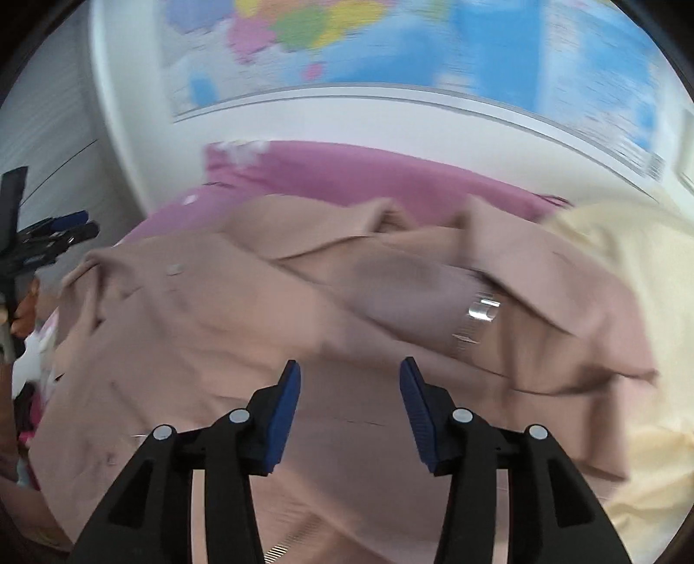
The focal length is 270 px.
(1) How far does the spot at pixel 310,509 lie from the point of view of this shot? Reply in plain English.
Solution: The depth of the spot at pixel 310,509 is 0.117 meters.
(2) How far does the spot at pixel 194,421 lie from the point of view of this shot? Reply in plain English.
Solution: The depth of the spot at pixel 194,421 is 0.149 meters.
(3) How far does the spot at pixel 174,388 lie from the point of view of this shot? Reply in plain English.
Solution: The depth of the spot at pixel 174,388 is 0.169 meters.
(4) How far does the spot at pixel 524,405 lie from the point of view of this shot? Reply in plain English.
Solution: The depth of the spot at pixel 524,405 is 0.120 meters.
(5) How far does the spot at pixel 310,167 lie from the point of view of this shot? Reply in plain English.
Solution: The depth of the spot at pixel 310,167 is 0.356 meters.
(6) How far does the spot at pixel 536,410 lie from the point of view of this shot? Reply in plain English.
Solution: The depth of the spot at pixel 536,410 is 0.114 meters.
